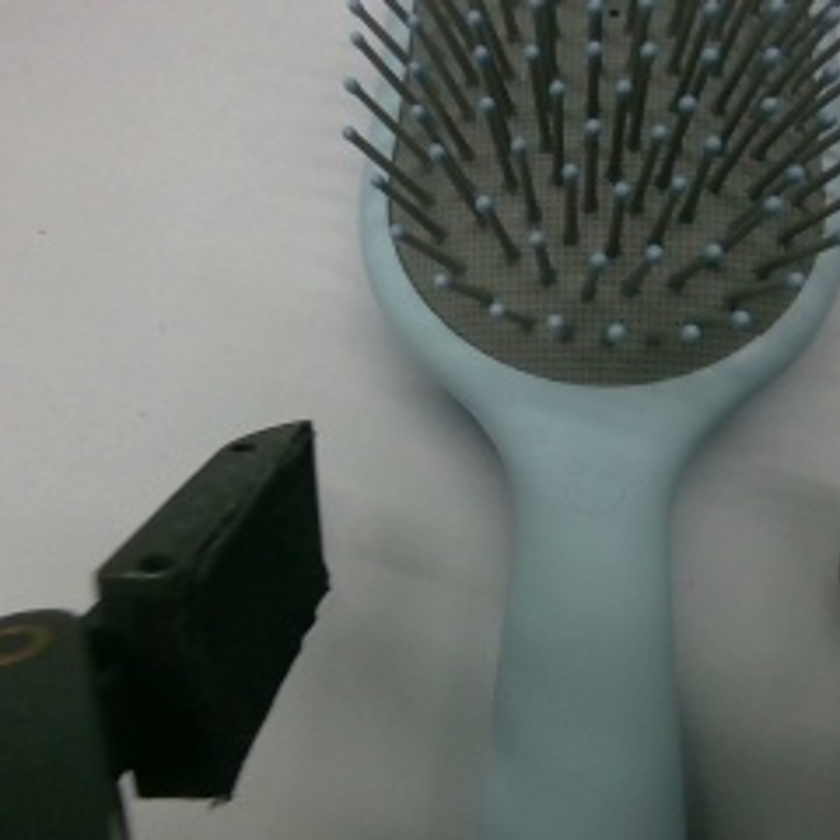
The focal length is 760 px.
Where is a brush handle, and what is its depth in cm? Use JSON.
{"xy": [586, 750], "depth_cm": 9.2}
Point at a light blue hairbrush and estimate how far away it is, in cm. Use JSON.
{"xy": [614, 148], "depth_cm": 8.9}
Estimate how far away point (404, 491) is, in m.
0.12
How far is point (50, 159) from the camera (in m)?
0.14
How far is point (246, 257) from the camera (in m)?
0.13
